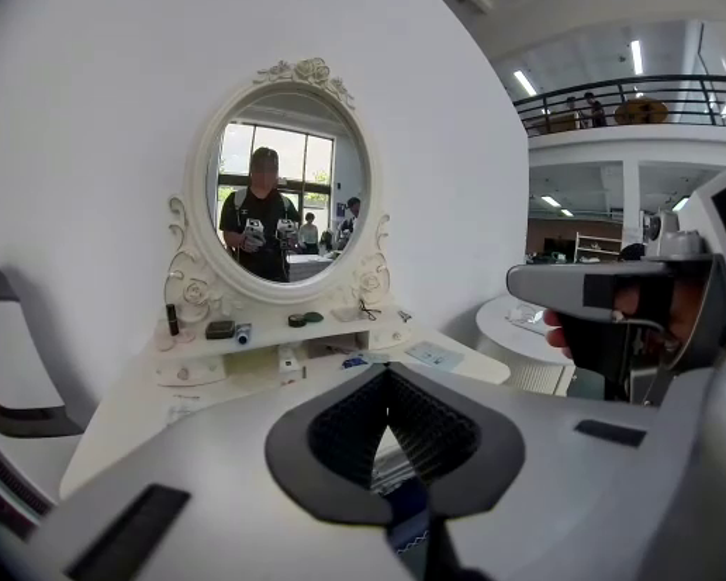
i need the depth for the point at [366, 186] approximately 612mm
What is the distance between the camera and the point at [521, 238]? approximately 1312mm
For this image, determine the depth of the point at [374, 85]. approximately 512mm
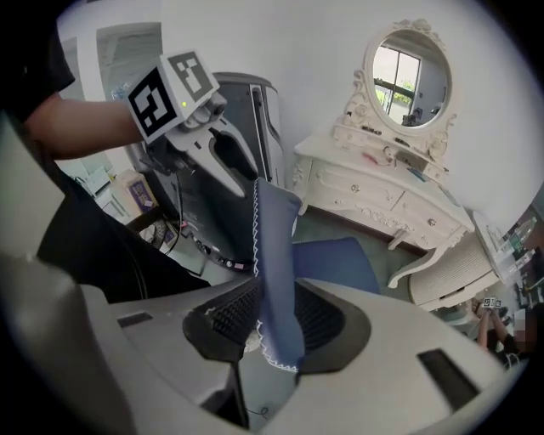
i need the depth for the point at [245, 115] approximately 373mm
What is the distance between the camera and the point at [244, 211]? approximately 580mm
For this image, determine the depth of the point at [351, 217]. approximately 1086mm
